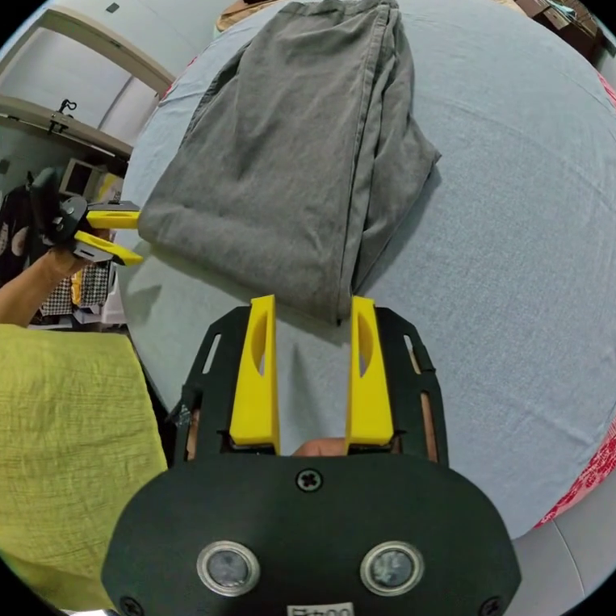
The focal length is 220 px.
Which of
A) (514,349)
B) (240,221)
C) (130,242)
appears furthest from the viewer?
(130,242)

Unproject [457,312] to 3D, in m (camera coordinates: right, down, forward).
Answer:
(0.200, 0.006, 0.260)

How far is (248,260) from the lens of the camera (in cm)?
34.3

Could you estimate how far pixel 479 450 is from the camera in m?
0.240

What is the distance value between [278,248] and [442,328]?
10.18 inches

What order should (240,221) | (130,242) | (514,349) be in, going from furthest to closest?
(130,242) → (240,221) → (514,349)

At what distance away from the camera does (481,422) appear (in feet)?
0.797

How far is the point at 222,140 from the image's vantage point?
358mm

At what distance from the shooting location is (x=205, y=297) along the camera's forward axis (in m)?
0.380

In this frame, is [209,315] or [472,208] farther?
[209,315]

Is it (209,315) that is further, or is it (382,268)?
(209,315)

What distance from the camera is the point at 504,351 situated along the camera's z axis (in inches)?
9.24

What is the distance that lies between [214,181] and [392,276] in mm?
364

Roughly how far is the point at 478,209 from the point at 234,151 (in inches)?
16.87

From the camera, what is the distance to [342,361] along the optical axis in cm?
31.2

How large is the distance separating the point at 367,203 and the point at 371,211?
0.015 m

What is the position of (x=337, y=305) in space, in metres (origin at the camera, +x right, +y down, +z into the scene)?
(0.037, -0.003, 0.273)

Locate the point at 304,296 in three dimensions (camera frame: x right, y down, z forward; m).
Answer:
(-0.005, -0.015, 0.299)

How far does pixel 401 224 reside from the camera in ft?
0.924

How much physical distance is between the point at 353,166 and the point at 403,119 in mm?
116

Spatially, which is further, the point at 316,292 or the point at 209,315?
the point at 209,315

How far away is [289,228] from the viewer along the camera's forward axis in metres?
0.316

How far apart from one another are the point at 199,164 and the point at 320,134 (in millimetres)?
254
